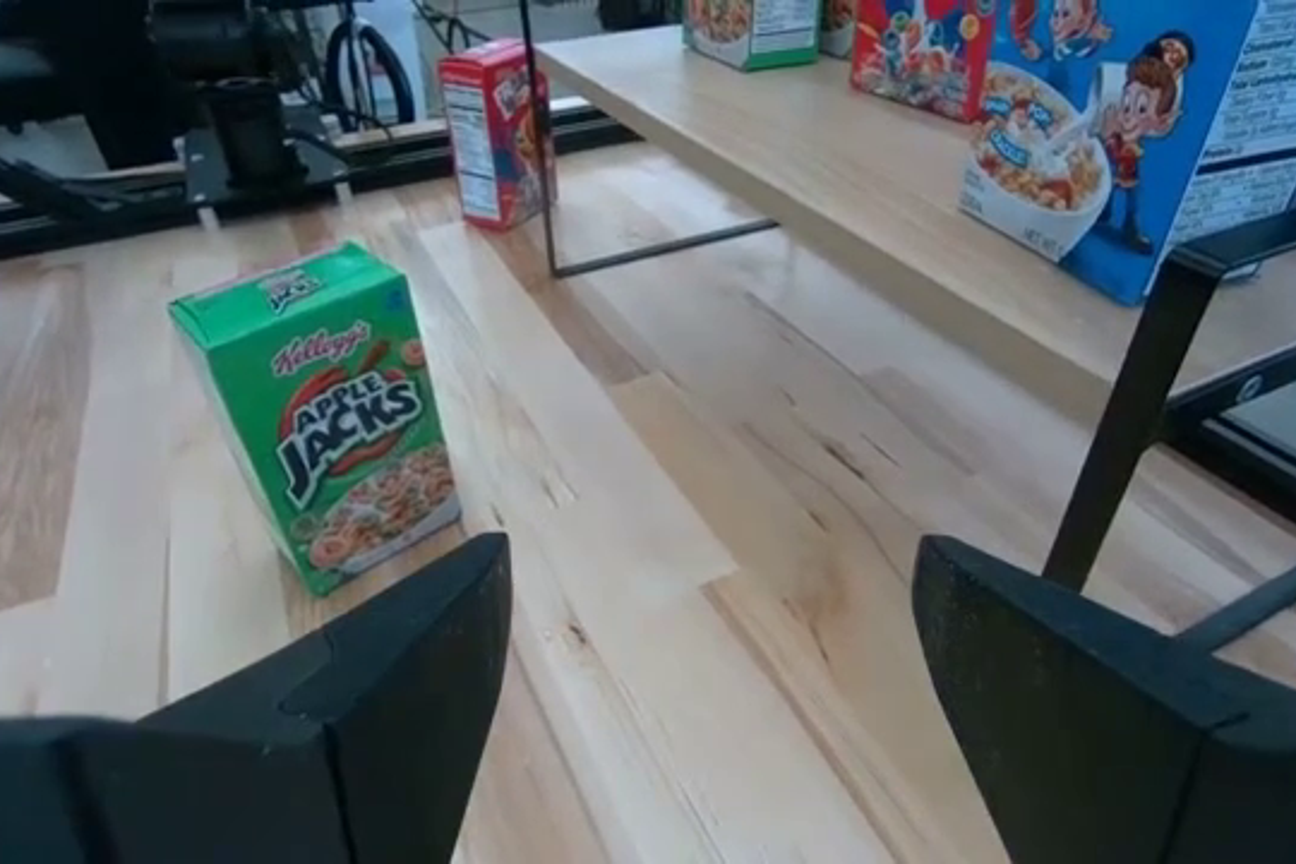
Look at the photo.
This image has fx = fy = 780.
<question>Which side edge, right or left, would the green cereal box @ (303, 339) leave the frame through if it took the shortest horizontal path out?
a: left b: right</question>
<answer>a</answer>
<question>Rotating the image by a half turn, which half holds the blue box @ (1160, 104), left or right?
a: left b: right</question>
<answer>a</answer>
